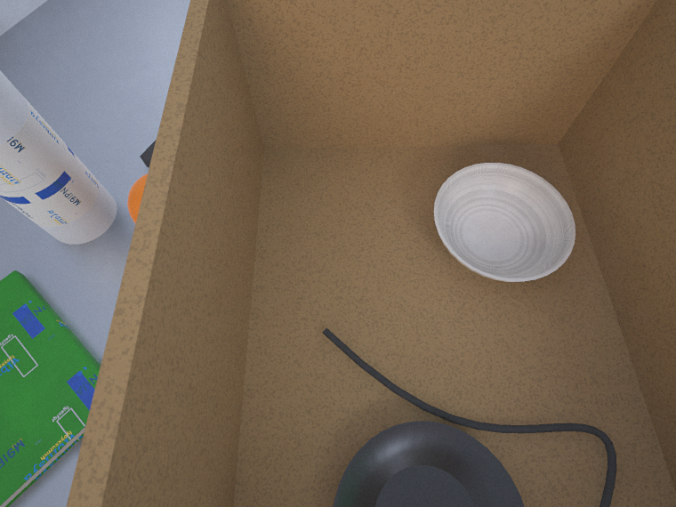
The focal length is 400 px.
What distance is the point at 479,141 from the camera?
1.658 ft

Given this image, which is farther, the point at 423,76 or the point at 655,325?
the point at 423,76

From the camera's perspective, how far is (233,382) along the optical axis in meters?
0.345

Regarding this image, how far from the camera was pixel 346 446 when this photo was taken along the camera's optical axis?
358 millimetres

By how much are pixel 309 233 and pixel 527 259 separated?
0.238 metres

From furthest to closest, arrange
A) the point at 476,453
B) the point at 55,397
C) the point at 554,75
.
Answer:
the point at 554,75, the point at 55,397, the point at 476,453

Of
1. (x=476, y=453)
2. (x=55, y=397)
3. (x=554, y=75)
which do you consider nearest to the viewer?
(x=476, y=453)

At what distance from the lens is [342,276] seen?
431 millimetres

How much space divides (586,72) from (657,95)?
8.4 cm

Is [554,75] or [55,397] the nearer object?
[55,397]

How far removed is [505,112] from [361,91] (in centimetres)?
17.1

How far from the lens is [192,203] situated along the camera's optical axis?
0.837ft

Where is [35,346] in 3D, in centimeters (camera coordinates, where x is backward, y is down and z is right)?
(-39.0, 9.0, -29.3)

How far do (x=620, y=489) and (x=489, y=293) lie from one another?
19.5 centimetres

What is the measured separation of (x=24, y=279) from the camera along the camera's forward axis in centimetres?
42.5

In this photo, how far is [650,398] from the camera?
36.5 cm

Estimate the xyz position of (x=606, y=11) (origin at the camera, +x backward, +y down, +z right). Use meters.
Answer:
(-0.357, -0.216, 0.239)

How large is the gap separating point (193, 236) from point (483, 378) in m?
0.293

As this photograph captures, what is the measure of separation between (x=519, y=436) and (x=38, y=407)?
434mm

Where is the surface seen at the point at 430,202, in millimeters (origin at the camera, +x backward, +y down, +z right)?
(-473, -60, 108)

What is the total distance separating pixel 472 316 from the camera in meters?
0.410

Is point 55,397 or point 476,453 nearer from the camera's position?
point 476,453

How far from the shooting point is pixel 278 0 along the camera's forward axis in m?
0.345
